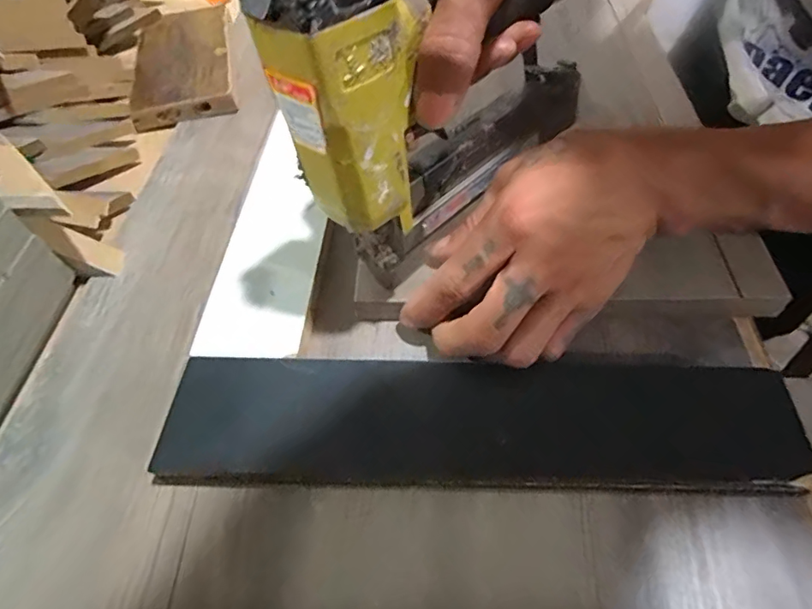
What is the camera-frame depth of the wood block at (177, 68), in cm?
42.0
